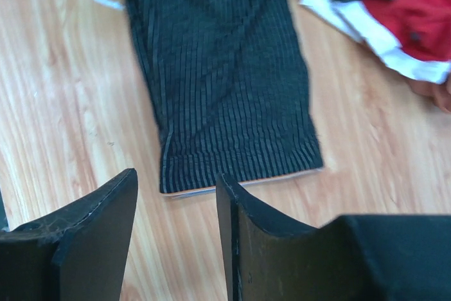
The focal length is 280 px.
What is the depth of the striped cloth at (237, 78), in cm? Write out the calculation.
Actual size ≈ 14.9 cm
Endpoints: (149, 93), (306, 67)
Size in pixels = sqrt((306 - 149)^2 + (93 - 67)^2) = 159 px
Distance = focal length * actual size / size in pixels = 280 * 14.9 / 159 = 26.2 cm
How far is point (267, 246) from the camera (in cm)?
5.2
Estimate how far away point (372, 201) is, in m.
0.29
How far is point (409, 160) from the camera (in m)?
0.30
